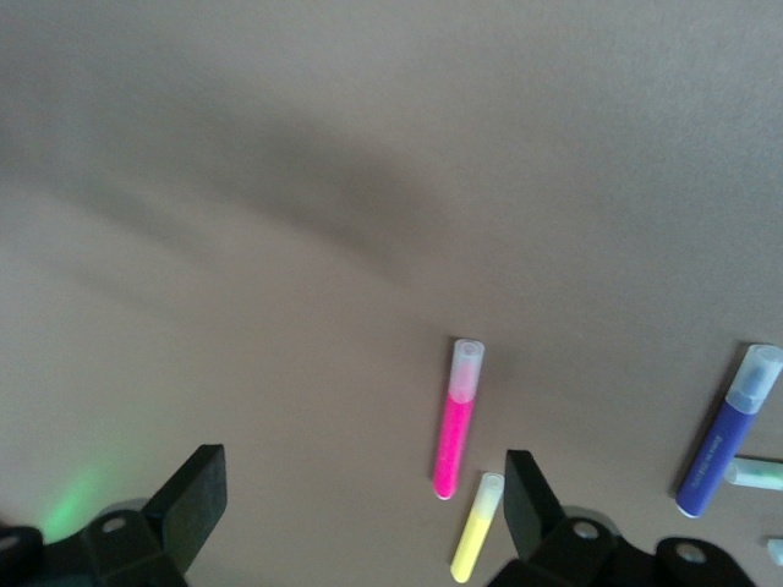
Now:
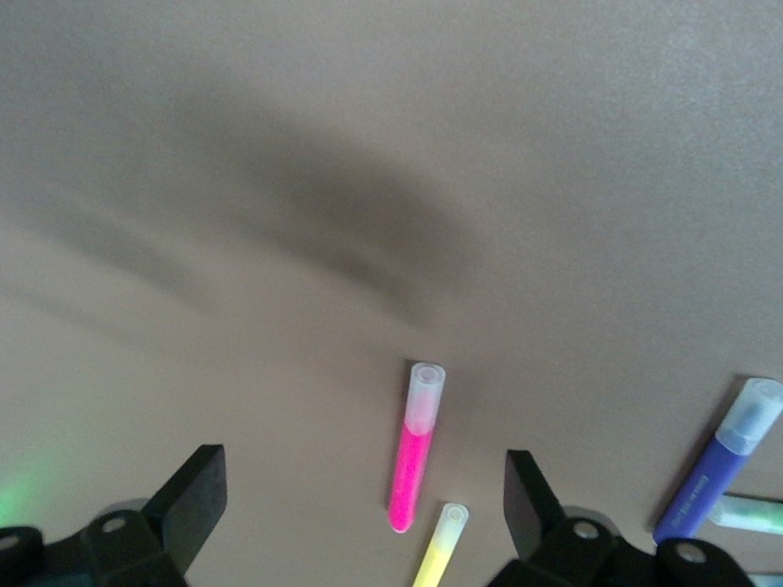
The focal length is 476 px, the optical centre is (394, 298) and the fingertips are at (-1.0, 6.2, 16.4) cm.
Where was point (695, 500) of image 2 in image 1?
[711, 461]
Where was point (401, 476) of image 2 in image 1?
[446, 443]
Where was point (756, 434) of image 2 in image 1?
[760, 394]
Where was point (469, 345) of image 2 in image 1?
[503, 321]
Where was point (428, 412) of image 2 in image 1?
[470, 382]
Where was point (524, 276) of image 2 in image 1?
[548, 260]
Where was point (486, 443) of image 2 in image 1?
[521, 411]
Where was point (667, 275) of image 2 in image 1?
[672, 254]
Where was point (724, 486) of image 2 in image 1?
[736, 446]
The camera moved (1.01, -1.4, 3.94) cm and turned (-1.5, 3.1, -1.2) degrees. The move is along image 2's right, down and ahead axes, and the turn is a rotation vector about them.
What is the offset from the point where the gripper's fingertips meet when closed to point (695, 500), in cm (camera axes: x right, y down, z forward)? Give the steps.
Same point in image 1: (711, 461)
Lens distortion: small
Without the rotation = (711, 461) rotated by (1.5, -3.1, 1.2) degrees = (669, 448)
Disparity in y = 448 - 500 = -52 px
Pixels from centre = 448 - 298 = 150 px
Depth = (focal length * move down - pixels from centre * move ahead) / disparity = (476 * (-1.4) - 150 * 3.94) / (-52) = (-666.4 - 591) / (-52) = -1257.4 / (-52) = 24.2 cm
Right of the camera ~ 15.5 cm
Down from the camera ~ 10.4 cm
From the fingertips = (right, down, depth) - fingertips = (15.5, 10.4, 24.2) - (-1.0, 6.2, 16.4) = (16.5, 4.2, 7.8) cm
Is that point where the fingertips would close? no
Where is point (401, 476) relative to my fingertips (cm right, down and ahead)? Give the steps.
Same point in image 1: (446, 443)
Lens distortion: small
Without the rotation = (446, 443) rotated by (1.5, -3.1, 1.2) degrees = (417, 430)
Disparity in y = 430 - 476 = -46 px
Pixels from centre = 430 - 298 = 132 px
Depth = (focal length * move down - pixels from centre * move ahead) / disparity = (476 * (-1.4) - 132 * 3.94) / (-46) = (-666.4 - 520.08) / (-46) = -1186.48 / (-46) = 25.8 cm
Right of the camera = (x - centre x) * depth / focal length = (401 - 394) * 25.8 / 476 = 0.4 cm
Down from the camera = (y - centre y) * depth / focal length = (476 - 298) * 25.8 / 476 = 9.6 cm
From the fingertips = (right, down, depth) - fingertips = (0.4, 9.6, 25.8) - (-1.0, 6.2, 16.4) = (1.4, 3.4, 9.4) cm
Is that point where the fingertips would close? no
